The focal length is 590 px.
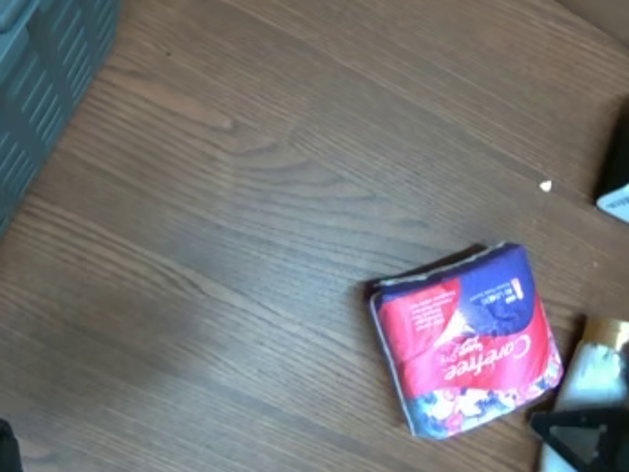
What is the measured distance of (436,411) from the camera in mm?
440

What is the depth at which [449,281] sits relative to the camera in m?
0.450

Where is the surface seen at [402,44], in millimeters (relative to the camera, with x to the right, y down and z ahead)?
(78, -170, 523)

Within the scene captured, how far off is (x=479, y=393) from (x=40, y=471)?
331mm

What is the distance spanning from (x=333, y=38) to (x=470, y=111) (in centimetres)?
14.0

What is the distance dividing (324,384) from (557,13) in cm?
41.5

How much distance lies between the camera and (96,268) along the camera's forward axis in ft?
1.458

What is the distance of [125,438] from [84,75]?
267mm

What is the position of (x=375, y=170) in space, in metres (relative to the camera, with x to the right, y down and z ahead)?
(0.052, -0.056, 0.506)

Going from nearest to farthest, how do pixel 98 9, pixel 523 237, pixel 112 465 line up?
pixel 98 9
pixel 112 465
pixel 523 237

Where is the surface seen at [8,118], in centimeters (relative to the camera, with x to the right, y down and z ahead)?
(-15.3, -5.9, 29.5)

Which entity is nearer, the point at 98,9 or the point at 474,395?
the point at 98,9

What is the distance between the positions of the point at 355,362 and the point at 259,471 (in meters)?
0.115

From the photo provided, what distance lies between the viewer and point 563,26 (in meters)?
0.567

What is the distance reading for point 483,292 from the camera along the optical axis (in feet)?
1.488

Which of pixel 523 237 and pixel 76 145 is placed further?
pixel 523 237

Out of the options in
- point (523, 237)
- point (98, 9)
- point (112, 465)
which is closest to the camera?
point (98, 9)

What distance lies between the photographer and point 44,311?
43.3 centimetres

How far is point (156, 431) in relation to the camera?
44.4 centimetres

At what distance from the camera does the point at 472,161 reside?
529mm

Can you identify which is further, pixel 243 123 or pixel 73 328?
pixel 243 123

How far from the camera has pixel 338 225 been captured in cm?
49.3

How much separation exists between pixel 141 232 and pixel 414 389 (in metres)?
0.241
